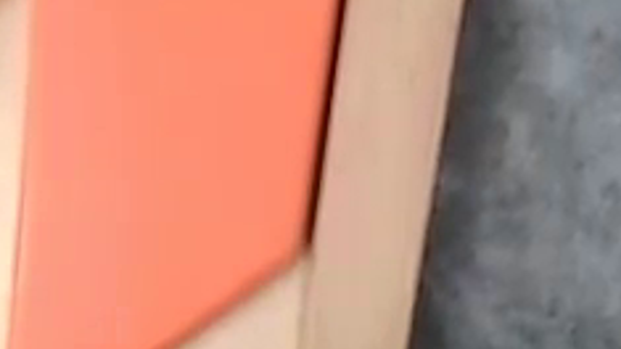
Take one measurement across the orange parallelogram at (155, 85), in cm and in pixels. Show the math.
Actual span ≈ 2.7 cm
Opposite edges: (31, 68), (327, 110)
Span in pixels = √((327 − 31)² + (110 − 68)²) = 299 px
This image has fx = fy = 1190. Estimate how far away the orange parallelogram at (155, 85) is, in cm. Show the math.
Distance from the camera = focal length × actual span ÷ span in pixels = 1190 × 2.7 ÷ 299 = 10.7 cm
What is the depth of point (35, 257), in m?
0.111
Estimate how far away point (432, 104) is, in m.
0.107
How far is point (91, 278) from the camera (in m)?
0.111
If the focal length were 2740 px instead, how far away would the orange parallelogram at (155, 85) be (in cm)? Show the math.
Distance from the camera = focal length × actual span ÷ span in pixels = 2740 × 2.7 ÷ 299 = 24.7 cm
